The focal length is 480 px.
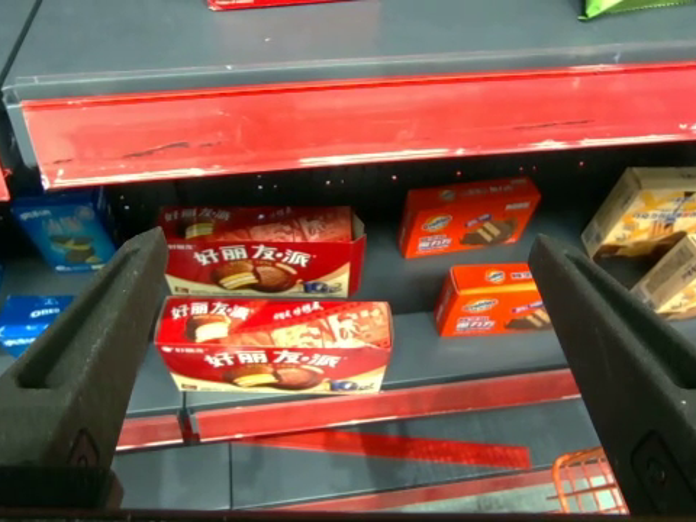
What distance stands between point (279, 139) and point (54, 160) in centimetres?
11.2

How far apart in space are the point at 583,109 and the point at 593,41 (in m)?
0.035

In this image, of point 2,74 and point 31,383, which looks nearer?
point 31,383

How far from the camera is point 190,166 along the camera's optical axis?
0.803 feet

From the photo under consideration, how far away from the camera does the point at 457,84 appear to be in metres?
0.247

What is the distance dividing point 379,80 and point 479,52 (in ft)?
0.170

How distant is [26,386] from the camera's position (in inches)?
2.92

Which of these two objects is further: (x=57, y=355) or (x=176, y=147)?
(x=176, y=147)

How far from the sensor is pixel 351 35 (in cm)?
24.7

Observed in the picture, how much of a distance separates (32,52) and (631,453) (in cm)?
29.0

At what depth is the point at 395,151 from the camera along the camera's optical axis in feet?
0.868

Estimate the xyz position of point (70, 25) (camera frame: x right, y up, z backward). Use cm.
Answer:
(-15.3, 13.0, -24.9)

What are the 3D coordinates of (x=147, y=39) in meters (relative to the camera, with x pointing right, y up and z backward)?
(-0.105, 0.116, -0.240)

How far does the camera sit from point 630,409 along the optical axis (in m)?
0.090

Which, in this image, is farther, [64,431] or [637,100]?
[637,100]

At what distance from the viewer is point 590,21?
0.261 m

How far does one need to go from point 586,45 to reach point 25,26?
30.0 cm

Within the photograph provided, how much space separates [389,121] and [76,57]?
0.163 meters

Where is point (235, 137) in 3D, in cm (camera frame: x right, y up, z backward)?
(-5.8, 6.4, -24.2)

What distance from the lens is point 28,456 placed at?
62 mm

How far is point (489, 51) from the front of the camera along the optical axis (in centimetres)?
24.1
